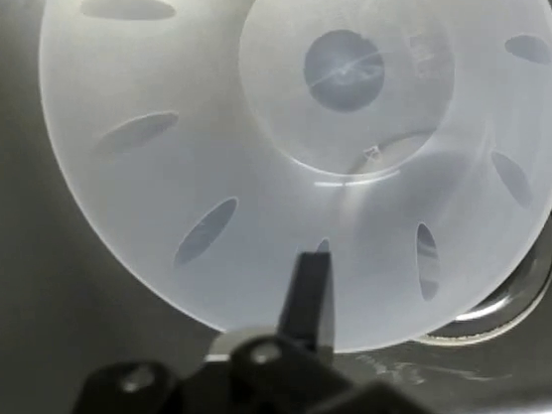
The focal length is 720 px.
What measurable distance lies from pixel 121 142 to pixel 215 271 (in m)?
0.067

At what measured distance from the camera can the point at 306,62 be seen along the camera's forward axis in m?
0.323

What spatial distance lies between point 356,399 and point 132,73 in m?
0.236

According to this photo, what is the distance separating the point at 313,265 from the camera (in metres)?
0.152

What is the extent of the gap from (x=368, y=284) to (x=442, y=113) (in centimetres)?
8.2

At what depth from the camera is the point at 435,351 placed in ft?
1.221

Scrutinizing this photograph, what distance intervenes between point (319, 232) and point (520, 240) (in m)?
0.094

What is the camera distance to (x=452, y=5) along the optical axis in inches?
11.43

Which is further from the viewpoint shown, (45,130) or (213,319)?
(45,130)

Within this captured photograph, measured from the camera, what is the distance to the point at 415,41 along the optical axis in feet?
1.000

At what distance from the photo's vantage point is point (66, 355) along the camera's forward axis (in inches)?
14.32

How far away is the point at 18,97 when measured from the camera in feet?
1.181

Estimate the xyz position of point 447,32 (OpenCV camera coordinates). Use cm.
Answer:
(7.2, -7.4, 29.7)

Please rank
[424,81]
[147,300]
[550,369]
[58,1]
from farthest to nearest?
[147,300]
[550,369]
[424,81]
[58,1]

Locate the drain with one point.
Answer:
(516,294)

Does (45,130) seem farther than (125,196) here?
Yes

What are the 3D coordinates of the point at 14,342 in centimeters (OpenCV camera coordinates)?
(-11.2, 5.9, 34.1)

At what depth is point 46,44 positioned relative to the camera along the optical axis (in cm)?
28.7
